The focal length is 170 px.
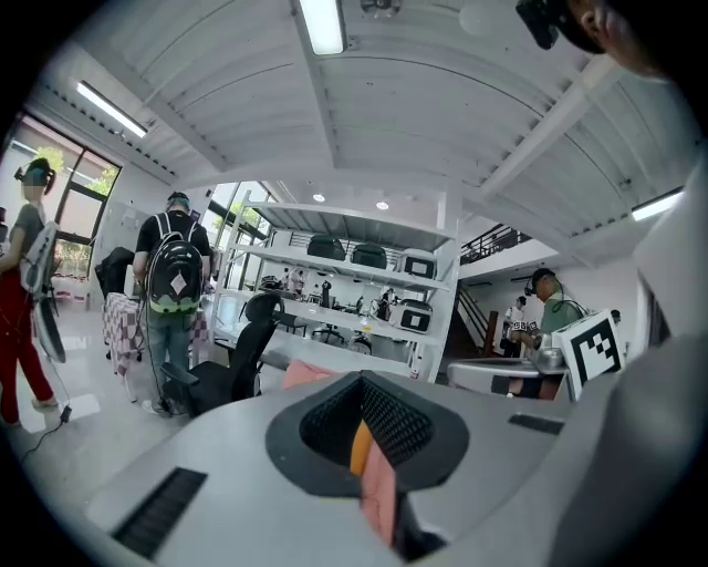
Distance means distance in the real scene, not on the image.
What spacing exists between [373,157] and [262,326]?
2140 mm

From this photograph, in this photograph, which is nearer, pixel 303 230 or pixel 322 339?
pixel 303 230

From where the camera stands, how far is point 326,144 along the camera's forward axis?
1437 mm

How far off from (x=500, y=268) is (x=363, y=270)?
410.9 centimetres

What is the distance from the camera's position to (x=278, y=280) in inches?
128.86

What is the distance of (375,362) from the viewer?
1.570 m

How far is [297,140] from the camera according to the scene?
5.267 feet

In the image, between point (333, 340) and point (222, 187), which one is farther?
point (222, 187)

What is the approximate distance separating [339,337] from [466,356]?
3132 mm

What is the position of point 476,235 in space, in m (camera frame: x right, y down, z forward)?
(3.901, -1.633, 4.662)

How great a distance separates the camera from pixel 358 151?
1.692 meters

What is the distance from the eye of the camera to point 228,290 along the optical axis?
1312mm

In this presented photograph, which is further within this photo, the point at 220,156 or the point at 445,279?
the point at 220,156

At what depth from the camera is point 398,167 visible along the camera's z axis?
71.14 inches

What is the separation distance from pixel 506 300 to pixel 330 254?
5.095 metres

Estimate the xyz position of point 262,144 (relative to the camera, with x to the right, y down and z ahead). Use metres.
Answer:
(-1.256, -1.884, 1.664)

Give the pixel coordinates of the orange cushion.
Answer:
(361, 443)

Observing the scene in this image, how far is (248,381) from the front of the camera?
79.3cm
